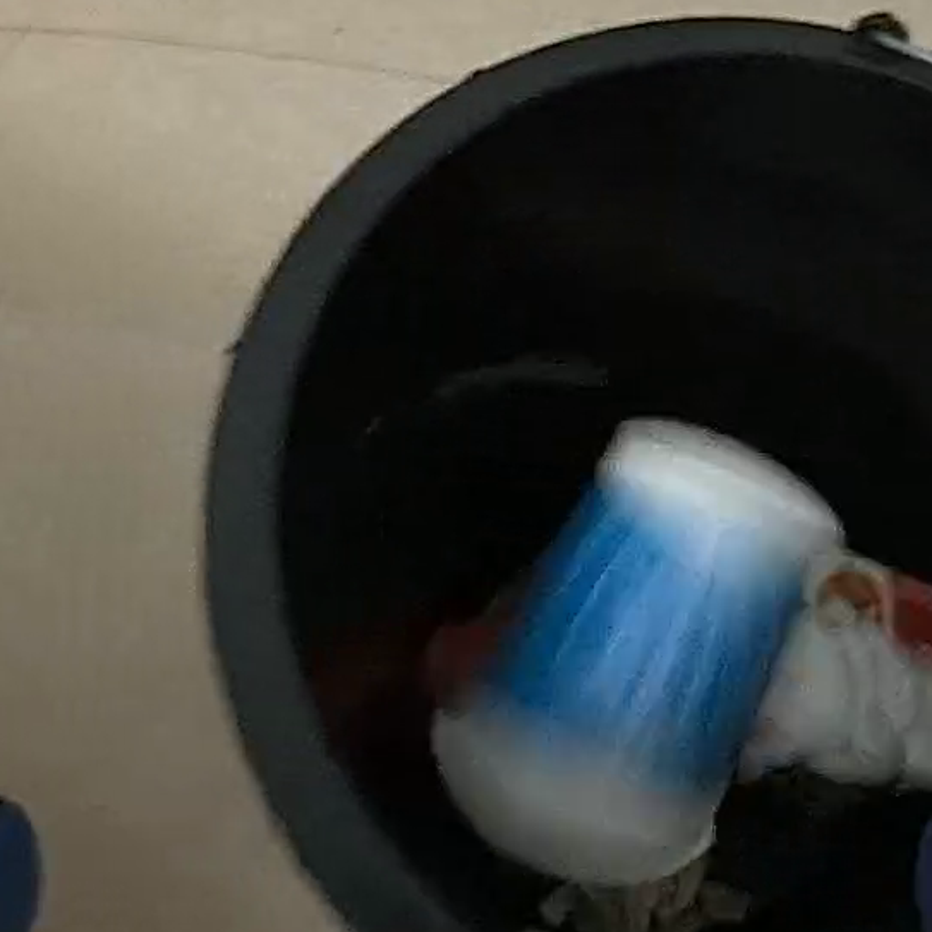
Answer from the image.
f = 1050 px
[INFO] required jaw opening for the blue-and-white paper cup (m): 0.057
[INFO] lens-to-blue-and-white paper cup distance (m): 0.209
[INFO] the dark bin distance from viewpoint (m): 0.285
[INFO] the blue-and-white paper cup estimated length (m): 0.103
